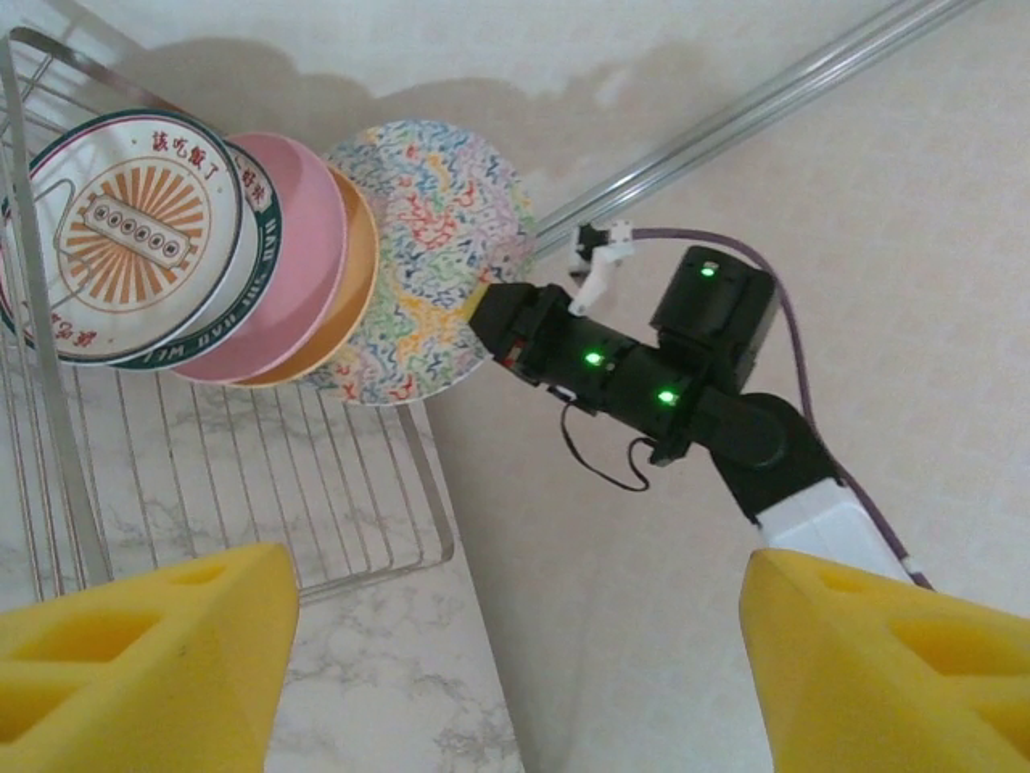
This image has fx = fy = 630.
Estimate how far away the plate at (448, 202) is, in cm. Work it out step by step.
True size ≈ 24.1 cm
Edge pixels: (409, 400), (437, 123)
Size in pixels = √((437 - 409)² + (400 - 123)²) = 278 px
Depth = focal length × true size / size in pixels = 630 × 24.1 / 278 = 54.6 cm
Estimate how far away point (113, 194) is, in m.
0.429
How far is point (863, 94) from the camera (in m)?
0.724
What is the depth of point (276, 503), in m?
0.557
